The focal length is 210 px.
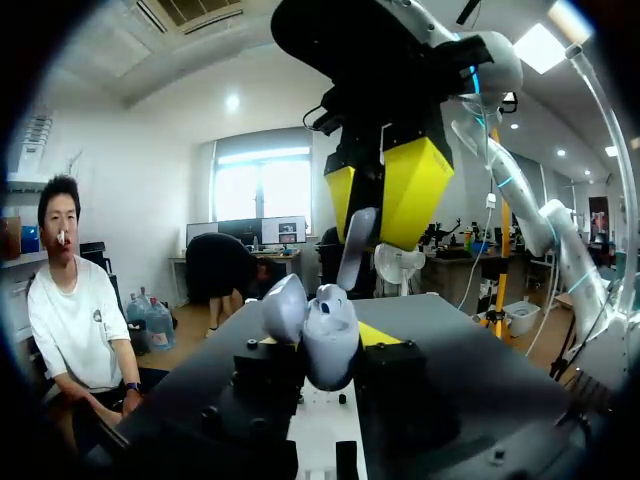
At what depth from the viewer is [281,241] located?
2.556 m

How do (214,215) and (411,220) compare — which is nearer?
(411,220)

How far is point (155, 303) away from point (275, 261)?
1.305 meters

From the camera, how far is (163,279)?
2083 mm

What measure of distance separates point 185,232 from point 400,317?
3122mm

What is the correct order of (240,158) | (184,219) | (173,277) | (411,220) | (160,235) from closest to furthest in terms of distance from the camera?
1. (411,220)
2. (160,235)
3. (173,277)
4. (184,219)
5. (240,158)

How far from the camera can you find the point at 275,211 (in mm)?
2943

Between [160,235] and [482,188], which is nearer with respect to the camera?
[160,235]

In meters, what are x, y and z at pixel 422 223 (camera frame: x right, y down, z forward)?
(0.035, -0.008, 0.074)

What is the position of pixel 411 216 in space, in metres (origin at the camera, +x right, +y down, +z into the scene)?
(0.030, -0.010, 0.072)

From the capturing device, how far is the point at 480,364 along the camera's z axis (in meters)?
0.262

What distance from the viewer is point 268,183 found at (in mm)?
2919

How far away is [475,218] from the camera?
8.921ft

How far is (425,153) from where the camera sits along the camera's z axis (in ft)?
0.205

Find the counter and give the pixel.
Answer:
[475, 366]

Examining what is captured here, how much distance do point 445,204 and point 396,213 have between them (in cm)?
325.7

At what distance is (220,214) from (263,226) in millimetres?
990

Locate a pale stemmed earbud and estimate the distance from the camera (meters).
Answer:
(356,249), 0.080 meters

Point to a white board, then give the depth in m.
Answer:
(322, 424), 0.193 m

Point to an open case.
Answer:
(328,335)

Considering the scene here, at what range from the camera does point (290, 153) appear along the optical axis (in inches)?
112.40
